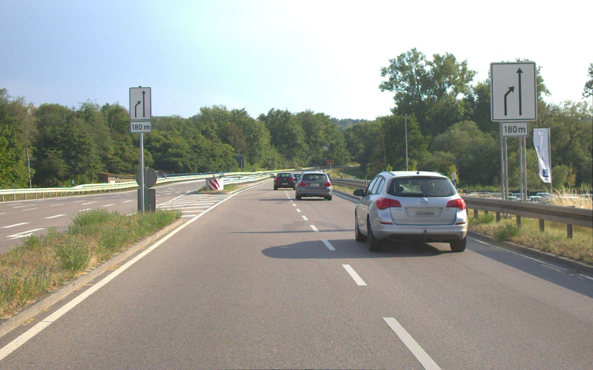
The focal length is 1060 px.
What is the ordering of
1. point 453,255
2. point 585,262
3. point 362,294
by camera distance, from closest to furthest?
1. point 362,294
2. point 585,262
3. point 453,255

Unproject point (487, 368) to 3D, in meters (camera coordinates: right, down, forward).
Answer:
(1.49, 1.44, 8.18)

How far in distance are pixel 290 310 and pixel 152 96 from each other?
18206mm

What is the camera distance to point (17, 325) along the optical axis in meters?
9.66

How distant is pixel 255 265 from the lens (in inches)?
652

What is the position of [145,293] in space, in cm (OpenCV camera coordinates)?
(-180, 135, 1282)

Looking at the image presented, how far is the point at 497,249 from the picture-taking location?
20215 millimetres

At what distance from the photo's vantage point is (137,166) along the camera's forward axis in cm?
2883

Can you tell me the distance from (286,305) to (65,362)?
162 inches

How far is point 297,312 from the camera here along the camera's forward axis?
11293mm

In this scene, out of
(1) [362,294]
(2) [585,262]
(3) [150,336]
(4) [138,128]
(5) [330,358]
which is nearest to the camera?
(5) [330,358]

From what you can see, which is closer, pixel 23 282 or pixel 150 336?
pixel 150 336

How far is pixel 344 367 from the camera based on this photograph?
8.14 metres

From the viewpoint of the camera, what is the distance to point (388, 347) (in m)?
9.07

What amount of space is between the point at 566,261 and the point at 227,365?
999cm

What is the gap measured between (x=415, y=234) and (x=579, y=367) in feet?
31.5

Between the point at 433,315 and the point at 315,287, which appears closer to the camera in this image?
the point at 433,315

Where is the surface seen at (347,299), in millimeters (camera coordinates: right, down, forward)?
(628, 1379, 12429)

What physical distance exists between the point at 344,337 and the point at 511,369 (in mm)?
1891

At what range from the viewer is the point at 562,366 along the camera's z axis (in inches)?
322

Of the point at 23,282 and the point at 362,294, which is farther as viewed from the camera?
the point at 362,294

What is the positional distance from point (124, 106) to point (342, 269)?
562 inches

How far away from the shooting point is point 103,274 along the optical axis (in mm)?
14445
